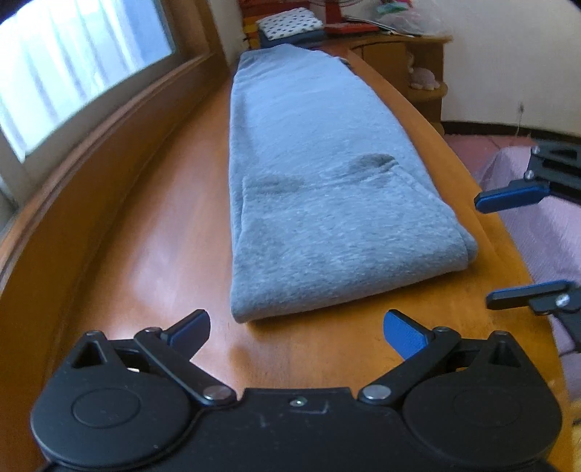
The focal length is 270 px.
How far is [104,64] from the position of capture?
37.7cm

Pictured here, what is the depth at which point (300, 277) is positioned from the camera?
0.513ft

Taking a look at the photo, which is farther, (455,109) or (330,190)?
(455,109)

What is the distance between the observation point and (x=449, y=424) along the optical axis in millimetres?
42

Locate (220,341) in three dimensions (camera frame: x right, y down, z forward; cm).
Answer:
(-5.2, 6.0, 16.6)

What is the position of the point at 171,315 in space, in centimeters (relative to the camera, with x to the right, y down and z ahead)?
(-9.8, 5.0, 18.6)

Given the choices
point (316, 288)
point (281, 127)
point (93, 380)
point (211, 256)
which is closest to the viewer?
point (93, 380)

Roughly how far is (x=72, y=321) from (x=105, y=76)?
21.13 inches

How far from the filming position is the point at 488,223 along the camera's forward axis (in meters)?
0.18

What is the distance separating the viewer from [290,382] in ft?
0.47

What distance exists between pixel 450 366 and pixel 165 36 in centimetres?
94.5

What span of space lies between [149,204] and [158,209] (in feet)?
0.08

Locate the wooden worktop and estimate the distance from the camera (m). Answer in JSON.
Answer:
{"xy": [153, 231], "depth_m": 0.257}

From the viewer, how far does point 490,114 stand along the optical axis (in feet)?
4.92

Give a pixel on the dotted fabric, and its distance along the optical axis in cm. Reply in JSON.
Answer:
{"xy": [289, 23], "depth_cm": 74.4}

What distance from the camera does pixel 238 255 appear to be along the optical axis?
17.1 cm

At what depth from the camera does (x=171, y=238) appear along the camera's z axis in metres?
0.24

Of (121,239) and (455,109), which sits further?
(455,109)

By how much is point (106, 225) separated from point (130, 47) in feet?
1.81
